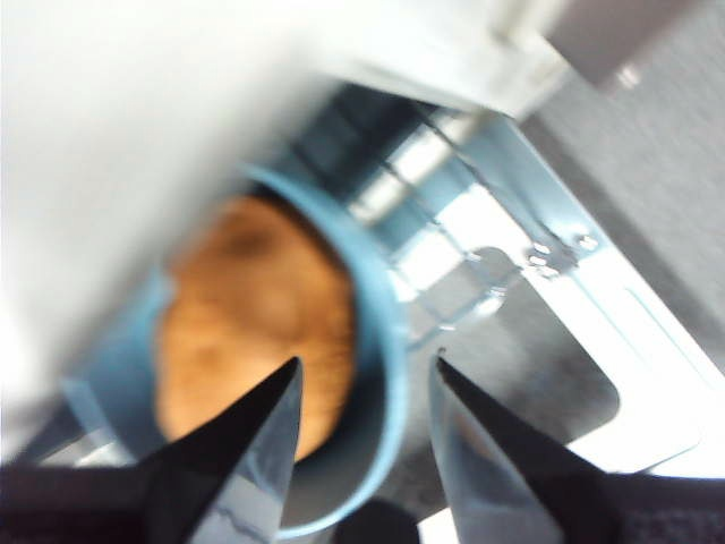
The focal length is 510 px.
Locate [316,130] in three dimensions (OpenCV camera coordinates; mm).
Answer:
(-25, -64, 235)

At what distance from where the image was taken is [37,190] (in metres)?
0.07

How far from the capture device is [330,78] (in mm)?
69

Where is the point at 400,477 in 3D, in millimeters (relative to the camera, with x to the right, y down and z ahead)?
(17, 123, 304)

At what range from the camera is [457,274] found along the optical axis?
264mm

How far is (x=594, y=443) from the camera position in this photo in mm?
212

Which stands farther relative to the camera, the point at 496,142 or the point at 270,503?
the point at 496,142

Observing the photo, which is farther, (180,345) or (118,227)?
(180,345)

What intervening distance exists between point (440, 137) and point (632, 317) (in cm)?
10.3

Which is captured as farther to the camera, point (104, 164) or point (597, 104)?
point (597, 104)

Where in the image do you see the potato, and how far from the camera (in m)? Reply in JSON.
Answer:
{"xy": [255, 323], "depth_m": 0.145}

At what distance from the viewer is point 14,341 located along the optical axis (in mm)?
86

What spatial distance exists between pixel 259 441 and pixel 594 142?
20.2 centimetres

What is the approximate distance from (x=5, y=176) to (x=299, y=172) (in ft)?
0.58

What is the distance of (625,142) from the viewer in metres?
0.22

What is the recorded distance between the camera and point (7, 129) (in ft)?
0.20

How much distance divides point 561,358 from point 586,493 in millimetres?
206

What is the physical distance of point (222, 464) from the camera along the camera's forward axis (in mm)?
80
